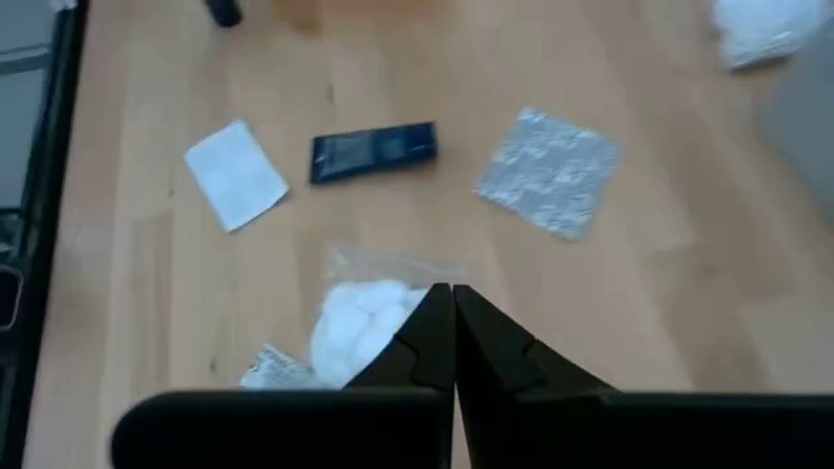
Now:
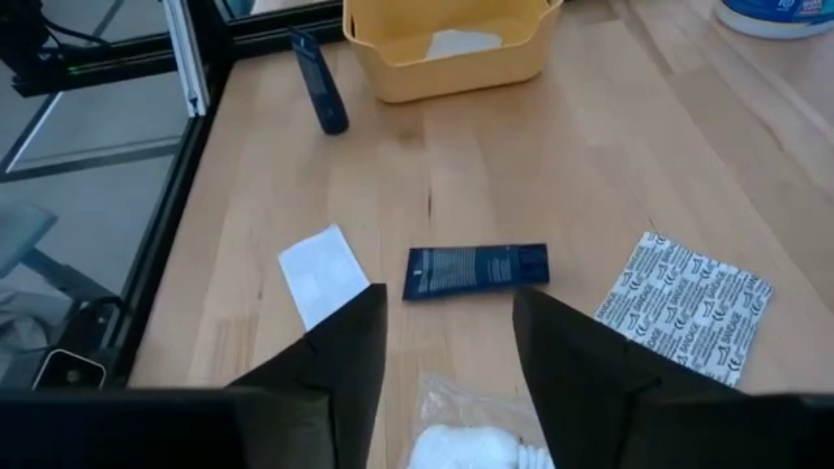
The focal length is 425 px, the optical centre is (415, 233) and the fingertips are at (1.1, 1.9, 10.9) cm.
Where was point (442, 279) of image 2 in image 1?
[343, 162]
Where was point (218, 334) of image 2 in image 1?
[134, 233]
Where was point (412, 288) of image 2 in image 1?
[317, 173]
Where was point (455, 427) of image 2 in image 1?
[359, 282]
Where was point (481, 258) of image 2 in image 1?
[377, 140]
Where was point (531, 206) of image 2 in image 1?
[425, 90]
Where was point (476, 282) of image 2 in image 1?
[374, 161]
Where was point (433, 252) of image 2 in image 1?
[335, 138]
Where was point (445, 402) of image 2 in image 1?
[350, 261]
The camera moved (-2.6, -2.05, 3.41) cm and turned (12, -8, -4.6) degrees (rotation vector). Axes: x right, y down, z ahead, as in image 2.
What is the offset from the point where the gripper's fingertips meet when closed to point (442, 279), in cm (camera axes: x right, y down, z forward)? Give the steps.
Same point in image 1: (343, 162)
Lens distortion: small
With the camera's turn undone = (343, 162) rotated by (-12, 8, 4.6) degrees = (406, 249)
Disparity in x = 406 - 442 = -36 px
Pixels from centre = 406 - 415 = -9 px
Depth = (focal length * move right - pixels from centre * move ahead) / disparity = (425 * (-2.6) - (-9) * 3.41) / (-36) = (-1105 - (-30.69)) / (-36) = -1074.31 / (-36) = 29.8 cm
Right of the camera = (x - centre x) * depth / focal length = (442 - 415) * 29.8 / 425 = 1.9 cm
Down from the camera = (y - centre y) * depth / focal length = (279 - 233) * 29.8 / 425 = 3.2 cm
From the fingertips = (right, down, depth) - fingertips = (1.9, 3.2, 29.8) - (1.1, 1.9, 10.9) = (0.8, 1.3, 18.9) cm
If I closed now, would that point be between the fingertips? no
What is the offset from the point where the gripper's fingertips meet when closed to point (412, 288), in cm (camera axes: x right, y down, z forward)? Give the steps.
Same point in image 1: (317, 173)
Lens distortion: small
With the camera's turn undone = (317, 173) rotated by (-12, 8, 4.6) degrees = (380, 258)
Disparity in x = 380 - 412 = -32 px
Pixels from centre = 380 - 415 = -35 px
Depth = (focal length * move right - pixels from centre * move ahead) / disparity = (425 * (-2.6) - (-35) * 3.41) / (-32) = (-1105 - (-119.35)) / (-32) = -985.65 / (-32) = 30.8 cm
Right of the camera = (x - centre x) * depth / focal length = (412 - 415) * 30.8 / 425 = -0.2 cm
Down from the camera = (y - centre y) * depth / focal length = (288 - 233) * 30.8 / 425 = 4.0 cm
From the fingertips = (right, down, depth) - fingertips = (-0.2, 4.0, 30.8) - (1.1, 1.9, 10.9) = (-1.3, 2.1, 19.9) cm
If I closed now, would that point be between the fingertips? no
